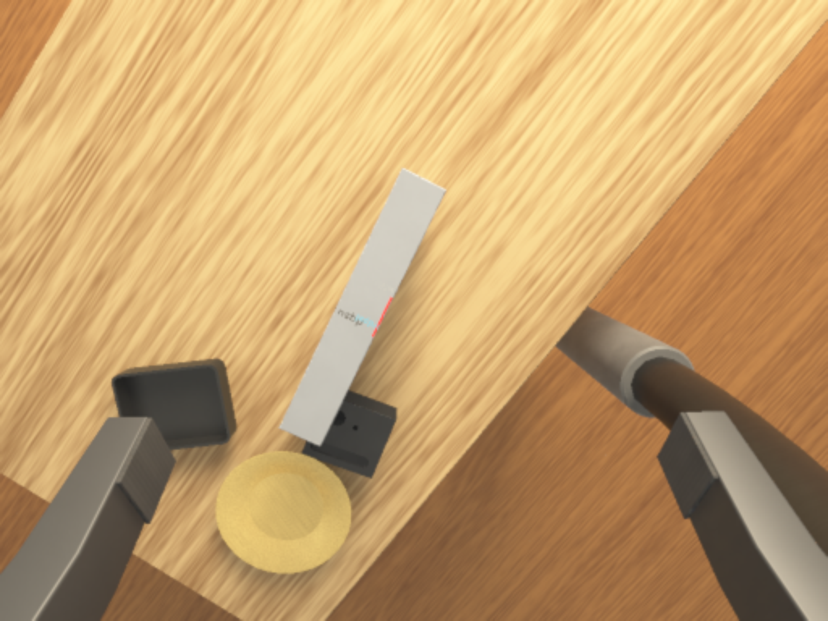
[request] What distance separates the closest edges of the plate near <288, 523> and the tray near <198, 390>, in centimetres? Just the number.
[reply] 3
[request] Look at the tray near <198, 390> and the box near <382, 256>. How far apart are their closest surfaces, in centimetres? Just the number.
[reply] 10
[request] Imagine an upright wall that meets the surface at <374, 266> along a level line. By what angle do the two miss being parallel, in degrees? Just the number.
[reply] 90
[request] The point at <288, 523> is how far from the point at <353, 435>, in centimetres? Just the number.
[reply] 16
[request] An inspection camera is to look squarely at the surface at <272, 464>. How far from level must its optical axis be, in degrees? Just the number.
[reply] 67
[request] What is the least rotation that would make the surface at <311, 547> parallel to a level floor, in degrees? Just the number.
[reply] 23
